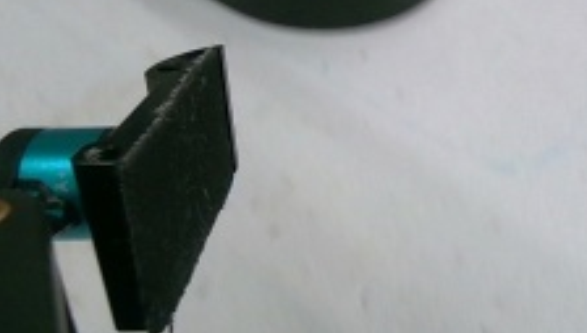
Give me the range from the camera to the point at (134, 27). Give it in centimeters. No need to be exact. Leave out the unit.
29

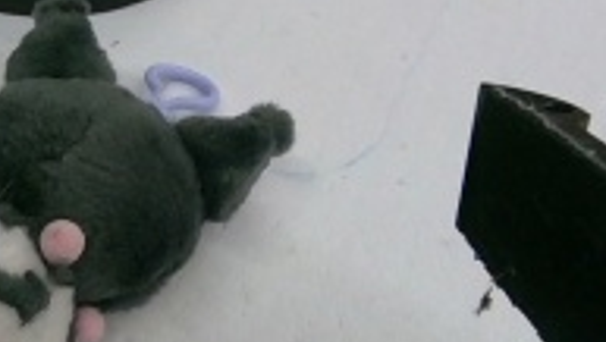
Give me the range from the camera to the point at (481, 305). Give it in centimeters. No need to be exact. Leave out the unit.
22

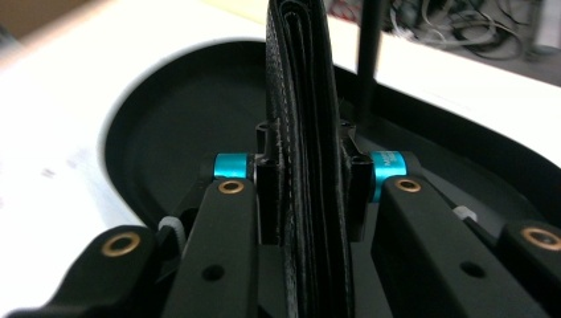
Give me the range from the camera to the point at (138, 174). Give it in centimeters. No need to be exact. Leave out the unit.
20

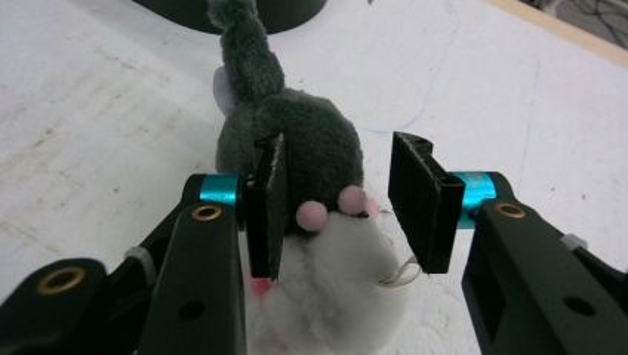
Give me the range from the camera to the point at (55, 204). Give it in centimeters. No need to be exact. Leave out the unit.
14

